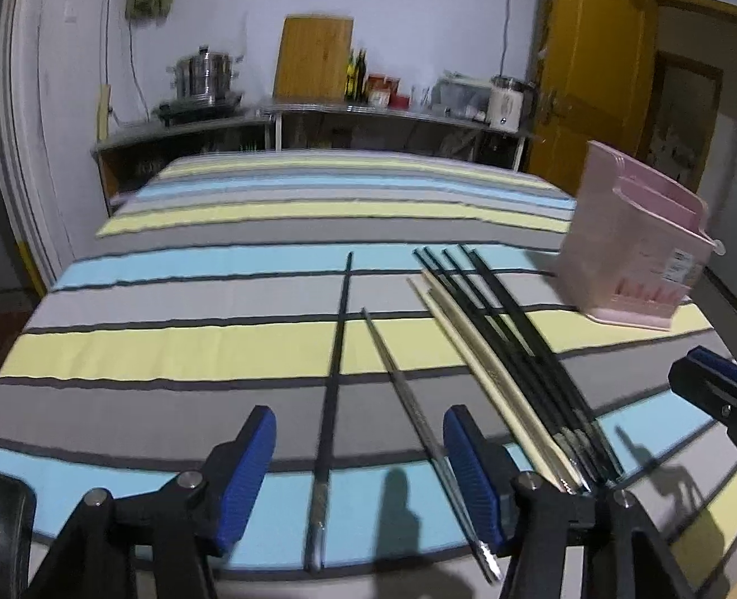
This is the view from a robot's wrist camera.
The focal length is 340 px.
camera distance: pixel 314,144 less than pixel 174,303?
No.
How far is pixel 441,84 from where the picture was taken in mm? Use a full sentence.
Pixel 441,84 appears at a camera distance of 1345 mm.
What's the camera depth reading for pixel 620,350 in mm? Use a full sentence.
Relative to the camera, pixel 620,350 sits at a depth of 225 mm.
Is pixel 291,475 less than 70 mm away from where the picture was taken?
No.
Depth to pixel 417,335, please. Use mm. Use a full sentence.
From where the picture was taken, pixel 417,335 is about 218 mm away.
